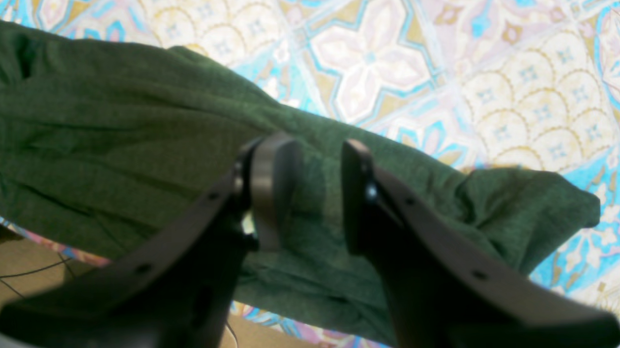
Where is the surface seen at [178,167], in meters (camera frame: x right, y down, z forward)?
(-0.092, -0.004, 0.187)

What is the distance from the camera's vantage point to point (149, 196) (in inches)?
7.49

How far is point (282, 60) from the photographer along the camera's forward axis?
0.616 ft

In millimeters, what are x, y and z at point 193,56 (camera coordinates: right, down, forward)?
(-81, -83, 188)

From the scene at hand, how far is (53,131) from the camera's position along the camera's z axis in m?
0.193

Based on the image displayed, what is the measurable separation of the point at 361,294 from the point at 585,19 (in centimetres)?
23.7

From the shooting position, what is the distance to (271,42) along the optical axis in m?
0.187

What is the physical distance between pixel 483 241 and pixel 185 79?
0.728ft

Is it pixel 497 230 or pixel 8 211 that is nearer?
pixel 497 230

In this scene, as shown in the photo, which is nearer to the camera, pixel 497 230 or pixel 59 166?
pixel 497 230

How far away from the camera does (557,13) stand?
176mm

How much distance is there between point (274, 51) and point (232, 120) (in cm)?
5.6

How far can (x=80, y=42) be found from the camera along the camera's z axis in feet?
0.627

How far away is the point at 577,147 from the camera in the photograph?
18.5cm

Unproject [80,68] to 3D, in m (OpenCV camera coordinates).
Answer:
(-0.165, -0.076, 0.191)

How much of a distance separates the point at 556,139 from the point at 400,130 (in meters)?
0.107

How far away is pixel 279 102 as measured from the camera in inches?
7.53

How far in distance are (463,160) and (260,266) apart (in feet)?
0.530

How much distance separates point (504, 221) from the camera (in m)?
0.162

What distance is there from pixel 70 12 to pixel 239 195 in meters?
0.228

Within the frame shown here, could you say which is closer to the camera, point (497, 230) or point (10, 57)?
point (497, 230)
